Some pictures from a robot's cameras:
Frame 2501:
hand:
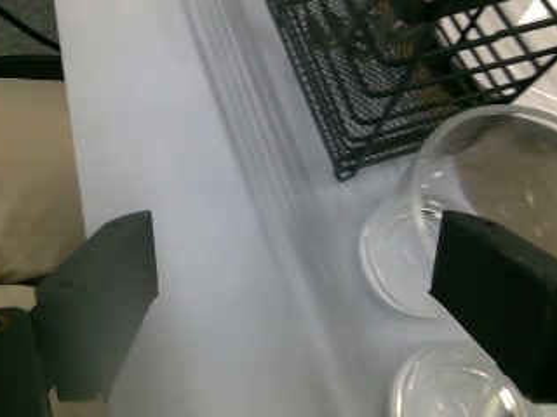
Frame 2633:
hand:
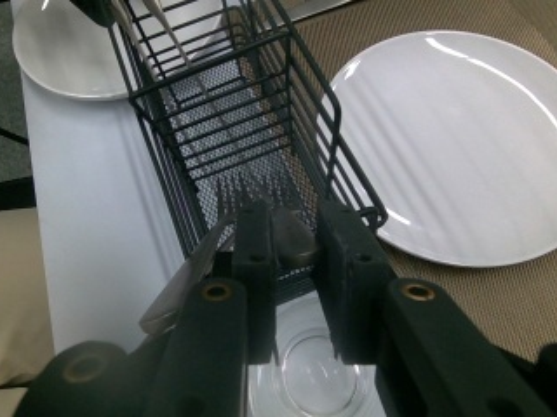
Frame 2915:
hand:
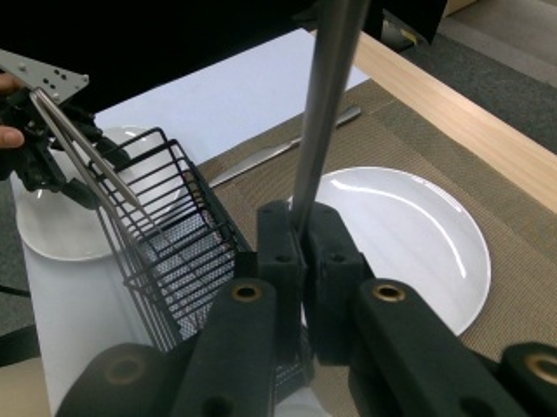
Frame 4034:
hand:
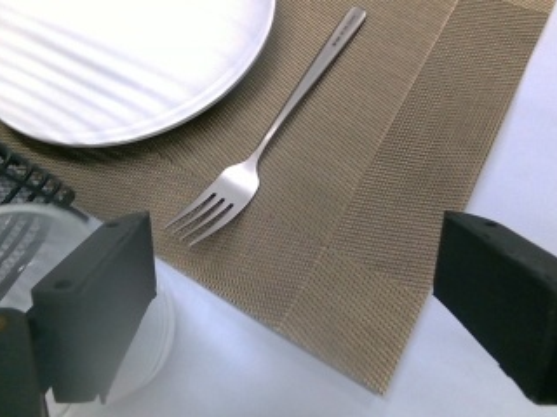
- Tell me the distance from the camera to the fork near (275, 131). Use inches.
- Around 8.7 inches.
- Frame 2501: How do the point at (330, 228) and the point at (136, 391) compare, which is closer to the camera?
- The point at (136, 391).
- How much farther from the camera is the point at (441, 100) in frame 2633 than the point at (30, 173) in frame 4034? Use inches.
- 6.2 inches.
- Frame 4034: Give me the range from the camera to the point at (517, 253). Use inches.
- Around 3.0 inches.
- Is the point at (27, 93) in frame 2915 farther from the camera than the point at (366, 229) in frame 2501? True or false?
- True.
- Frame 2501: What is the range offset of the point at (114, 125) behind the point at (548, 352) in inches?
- Around 5.9 inches.
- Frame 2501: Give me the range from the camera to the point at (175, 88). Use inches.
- Around 9.1 inches.
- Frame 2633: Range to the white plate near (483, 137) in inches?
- Around 11.7 inches.
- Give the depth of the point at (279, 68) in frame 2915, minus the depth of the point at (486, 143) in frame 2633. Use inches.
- 11.0 inches.
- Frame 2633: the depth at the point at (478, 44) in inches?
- Around 12.5 inches.
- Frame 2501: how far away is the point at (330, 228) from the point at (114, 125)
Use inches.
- Around 5.5 inches.
